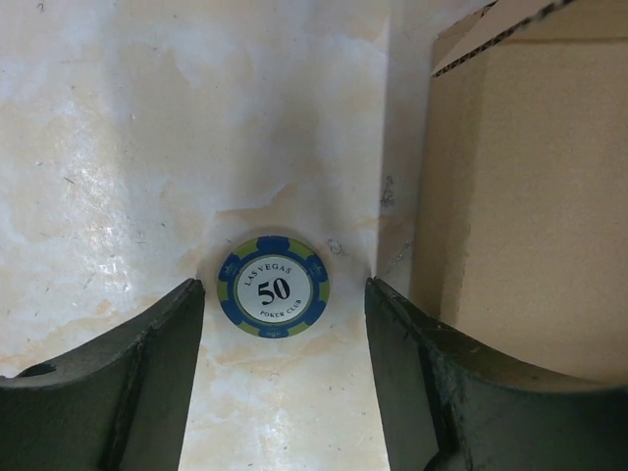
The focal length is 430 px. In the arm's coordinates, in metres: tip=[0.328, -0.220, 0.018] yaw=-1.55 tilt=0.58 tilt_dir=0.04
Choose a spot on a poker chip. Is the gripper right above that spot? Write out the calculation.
Poker chip: at (272, 288)
Where the gripper would land: (283, 287)
Offset right in the image: about -0.004 m
Offset up in the image: about -0.001 m
Image right, in the arm's axes = (cos(yaw), sin(yaw)) = (cos(-1.55), sin(-1.55)) = (0.021, -1.000)
Image up, in the arm's axes = (-sin(yaw), cos(yaw)) = (1.000, 0.021)
Move = offset right * image right + offset up * image up = -0.004 * (0.021, -1.000) + (-0.001) * (1.000, 0.021) = (-0.001, 0.004) m
Goal = tip + move = (0.328, -0.220) + (-0.001, 0.004) = (0.327, -0.216) m
Distance to move = sqrt((-0.001)^2 + 0.004^2) = 0.004 m
Lined up (within 0.02 m)? 0.004 < 0.02, so yes
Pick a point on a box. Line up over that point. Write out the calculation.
Box: at (552, 262)
Where the gripper would land: (283, 287)
Offset right in the image: about 0.095 m
Offset up in the image: about 0.010 m
Image right, in the arm's axes = (cos(yaw), sin(yaw)) = (cos(-1.55), sin(-1.55)) = (0.021, -1.000)
Image up, in the arm's axes = (-sin(yaw), cos(yaw)) = (1.000, 0.021)
Move = offset right * image right + offset up * image up = 0.095 * (0.021, -1.000) + 0.010 * (1.000, 0.021) = (0.012, -0.095) m
Goal = tip + move = (0.328, -0.220) + (0.012, -0.095) = (0.340, -0.315) m
Distance to move = sqrt(0.012^2 + (-0.095)^2) = 0.096 m
Lined up already (within 0.02 m)? 0.096 >= 0.02, so no
